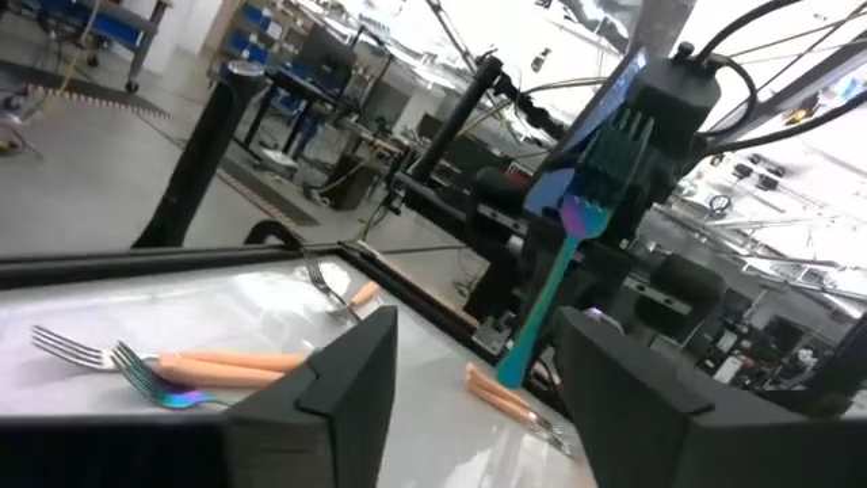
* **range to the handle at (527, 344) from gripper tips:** 7 inches
